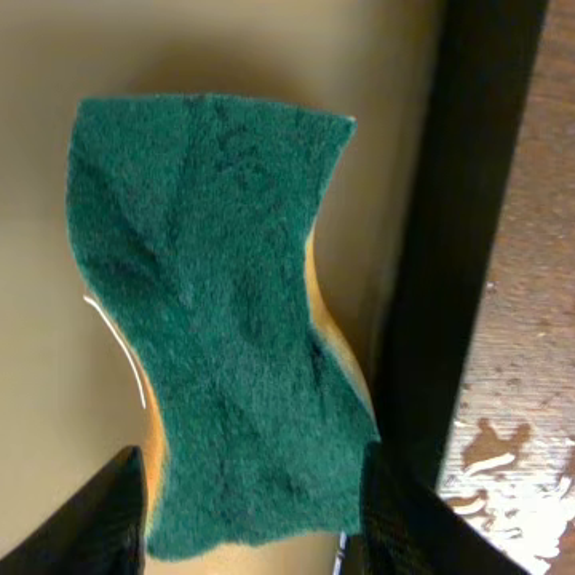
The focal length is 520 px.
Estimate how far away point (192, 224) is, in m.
0.119
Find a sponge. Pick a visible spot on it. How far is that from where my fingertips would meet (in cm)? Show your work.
Where the fingertips would meet: pixel (253, 472), depth ≈ 9.5 cm
Sponge: pixel (200, 170), depth ≈ 11.7 cm
Ahead = object depth - fingertip depth = 11.7 - 9.5 = 2.2 cm
Right of the fingertips ≈ -1.2 cm
Down from the fingertips ≈ -6.1 cm
Straight-line distance = sqrt(ahead^2 + right^2 + down^2) = sqrt(2.2^2 + (-1.2)^2 + (-6.1)^2) = 6.6 cm
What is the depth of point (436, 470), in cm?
13.3
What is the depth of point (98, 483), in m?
0.078
